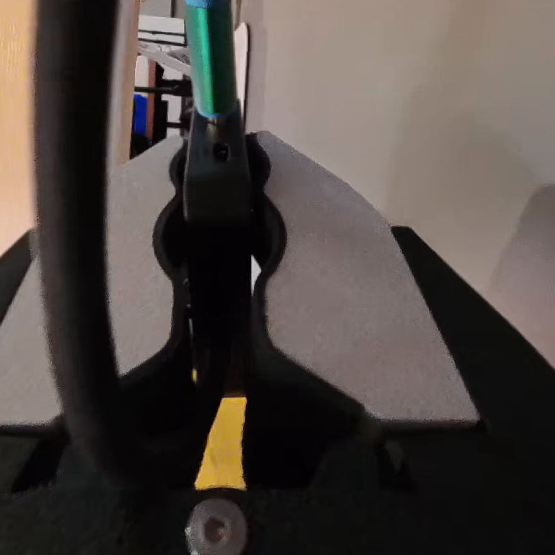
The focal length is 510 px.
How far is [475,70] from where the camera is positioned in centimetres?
15.9

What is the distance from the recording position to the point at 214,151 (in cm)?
10.4

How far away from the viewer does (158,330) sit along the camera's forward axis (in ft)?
0.247

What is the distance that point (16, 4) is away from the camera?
424 millimetres

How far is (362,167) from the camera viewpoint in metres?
0.234

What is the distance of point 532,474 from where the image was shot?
66mm

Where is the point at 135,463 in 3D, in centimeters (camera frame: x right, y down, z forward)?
(-1.6, 2.0, 6.1)

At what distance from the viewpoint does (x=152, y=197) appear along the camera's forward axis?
9.8 cm

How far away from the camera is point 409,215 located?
200mm

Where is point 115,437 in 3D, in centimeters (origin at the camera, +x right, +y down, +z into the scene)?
(-1.8, 1.6, 5.8)

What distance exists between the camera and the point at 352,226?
96 millimetres

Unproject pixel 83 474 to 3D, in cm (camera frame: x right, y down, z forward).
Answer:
(-2.2, 2.1, 6.0)
